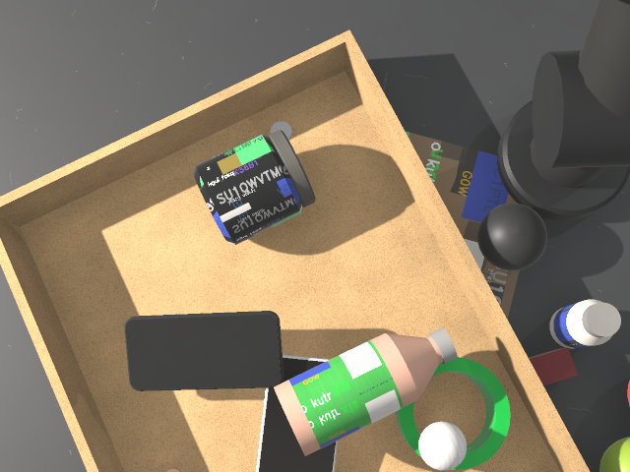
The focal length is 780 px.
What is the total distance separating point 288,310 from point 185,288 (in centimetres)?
10.9

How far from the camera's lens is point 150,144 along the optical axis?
2.534ft

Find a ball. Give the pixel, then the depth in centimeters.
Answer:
(442, 445), 67.3 centimeters

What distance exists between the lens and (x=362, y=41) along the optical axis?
843 millimetres

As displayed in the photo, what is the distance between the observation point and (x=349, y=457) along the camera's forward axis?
0.76 metres

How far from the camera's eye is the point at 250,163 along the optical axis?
2.393ft

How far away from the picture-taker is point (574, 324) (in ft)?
2.31

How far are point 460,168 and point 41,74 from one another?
18.26 inches

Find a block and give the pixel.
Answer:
[553, 366]

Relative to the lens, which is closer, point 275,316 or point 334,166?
point 275,316

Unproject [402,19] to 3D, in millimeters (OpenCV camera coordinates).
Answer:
(95, -236, 846)

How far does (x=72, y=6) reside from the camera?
2.828ft

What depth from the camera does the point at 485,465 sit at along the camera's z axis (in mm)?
754

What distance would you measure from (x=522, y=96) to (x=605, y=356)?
0.924ft

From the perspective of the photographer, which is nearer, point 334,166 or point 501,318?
point 501,318

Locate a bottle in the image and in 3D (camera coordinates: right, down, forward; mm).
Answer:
(585,324), at (239, 78, 687)

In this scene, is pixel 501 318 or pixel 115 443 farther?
pixel 115 443

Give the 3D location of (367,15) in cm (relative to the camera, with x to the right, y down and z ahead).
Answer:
(5.8, -24.1, 84.8)

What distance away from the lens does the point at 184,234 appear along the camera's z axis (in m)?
0.81

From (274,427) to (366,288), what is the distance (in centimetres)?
16.8
